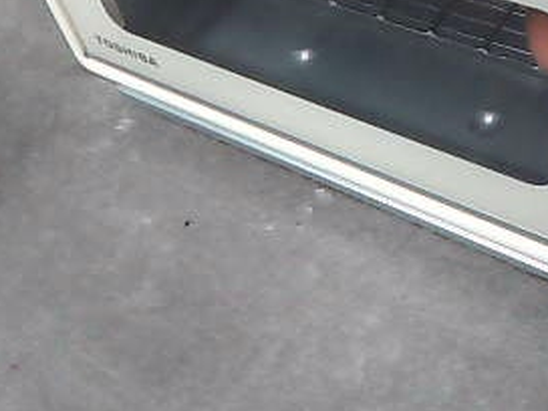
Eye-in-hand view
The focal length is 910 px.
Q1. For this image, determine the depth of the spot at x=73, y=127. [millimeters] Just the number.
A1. 509

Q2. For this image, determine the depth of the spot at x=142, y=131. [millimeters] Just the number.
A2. 497

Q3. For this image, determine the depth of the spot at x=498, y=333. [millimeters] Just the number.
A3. 392

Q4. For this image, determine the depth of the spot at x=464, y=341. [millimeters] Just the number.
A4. 393

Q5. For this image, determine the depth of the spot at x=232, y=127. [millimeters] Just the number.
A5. 455

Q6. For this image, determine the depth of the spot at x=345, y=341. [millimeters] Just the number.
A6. 402

